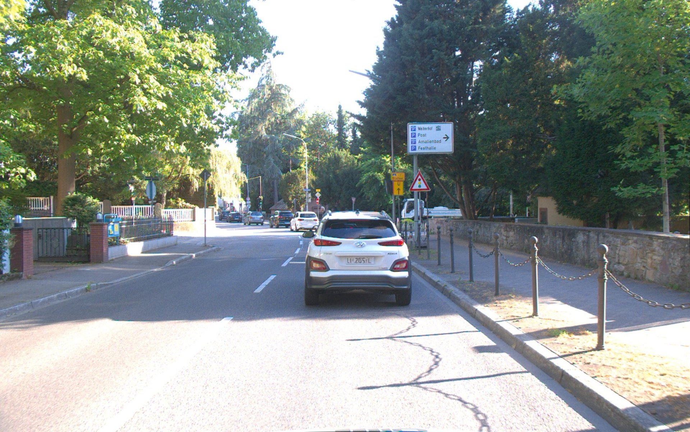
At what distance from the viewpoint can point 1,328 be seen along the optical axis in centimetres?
852

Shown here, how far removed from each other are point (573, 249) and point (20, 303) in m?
12.4

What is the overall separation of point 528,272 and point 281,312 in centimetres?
648

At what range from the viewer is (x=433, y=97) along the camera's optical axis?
28221 millimetres

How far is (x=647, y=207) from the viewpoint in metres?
19.1

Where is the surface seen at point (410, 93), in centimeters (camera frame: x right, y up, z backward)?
(286, 542, -2765)

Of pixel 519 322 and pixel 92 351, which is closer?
pixel 92 351

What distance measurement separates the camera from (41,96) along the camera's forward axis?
19639 millimetres

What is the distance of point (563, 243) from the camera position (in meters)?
15.5

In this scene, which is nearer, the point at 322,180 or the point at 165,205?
the point at 165,205

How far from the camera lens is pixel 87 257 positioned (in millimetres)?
18380

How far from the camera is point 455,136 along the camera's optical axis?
28872 mm

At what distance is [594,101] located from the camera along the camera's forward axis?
16.8m

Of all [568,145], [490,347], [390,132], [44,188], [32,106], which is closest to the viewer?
[490,347]

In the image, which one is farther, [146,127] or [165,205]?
[165,205]

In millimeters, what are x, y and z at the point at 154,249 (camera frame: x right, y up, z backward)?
(-7915, -1416, -23381)

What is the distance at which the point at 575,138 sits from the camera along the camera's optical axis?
20.0 metres

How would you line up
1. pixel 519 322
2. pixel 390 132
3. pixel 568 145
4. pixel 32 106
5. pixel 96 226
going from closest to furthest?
1. pixel 519 322
2. pixel 96 226
3. pixel 568 145
4. pixel 32 106
5. pixel 390 132

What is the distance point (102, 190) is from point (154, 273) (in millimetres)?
26031

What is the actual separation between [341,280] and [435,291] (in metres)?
3.08

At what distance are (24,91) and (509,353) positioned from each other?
20193 millimetres

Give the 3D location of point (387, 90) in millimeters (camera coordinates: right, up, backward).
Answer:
(1882, 5910, -29459)

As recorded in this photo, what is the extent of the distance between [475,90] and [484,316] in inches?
815
